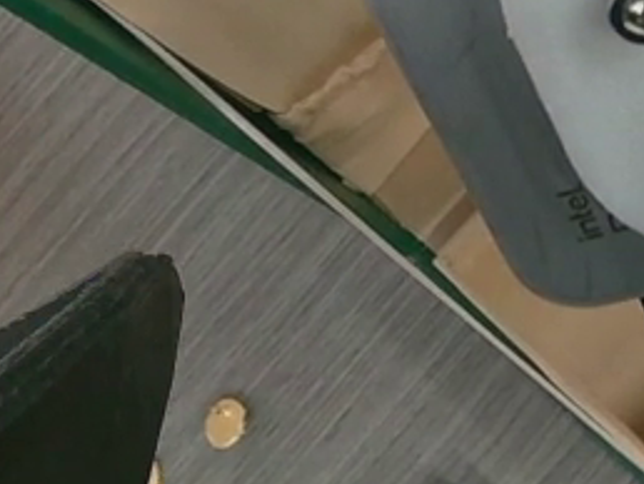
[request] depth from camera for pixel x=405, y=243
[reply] In camera coordinates, pixel x=405, y=243 has a depth of 250 mm.
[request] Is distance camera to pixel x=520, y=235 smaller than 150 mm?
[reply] Yes
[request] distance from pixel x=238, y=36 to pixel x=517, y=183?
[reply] The distance from pixel x=238, y=36 to pixel x=517, y=183 is 120 mm.
